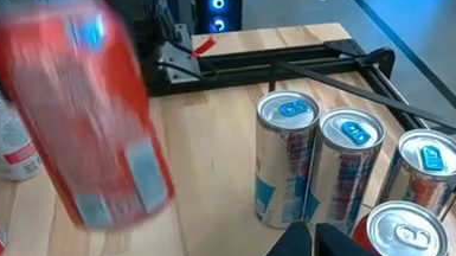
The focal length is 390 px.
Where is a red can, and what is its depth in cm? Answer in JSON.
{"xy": [65, 63], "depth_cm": 17.5}
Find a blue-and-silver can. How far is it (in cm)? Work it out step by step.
Position in the image: (287, 108)
Edge pixels: (256, 157), (310, 160)
Span in the image = √((310 - 256)² + (160 - 157)²) = 54 px
True span ≈ 4.8 cm
Depth = focal length · true span / span in the image = 390 · 4.8 / 54 = 34.7 cm
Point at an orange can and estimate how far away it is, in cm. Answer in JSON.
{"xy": [399, 231], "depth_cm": 25.5}
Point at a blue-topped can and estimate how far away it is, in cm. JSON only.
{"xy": [429, 162], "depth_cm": 28.6}
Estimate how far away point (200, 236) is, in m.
0.44
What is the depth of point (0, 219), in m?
0.44
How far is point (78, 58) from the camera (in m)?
0.18
